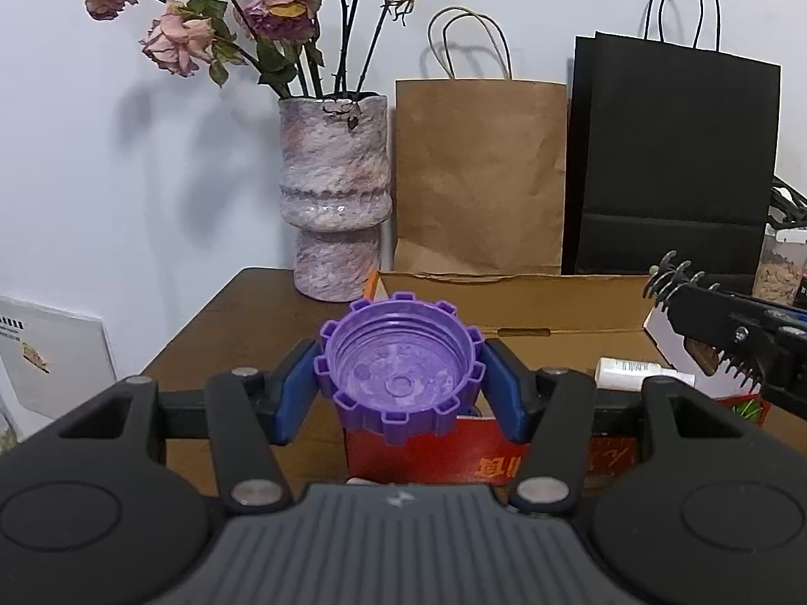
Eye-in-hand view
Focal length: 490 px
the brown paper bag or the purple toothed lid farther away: the brown paper bag
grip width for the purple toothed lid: 4.9 cm
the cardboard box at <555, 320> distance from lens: 51.4 cm
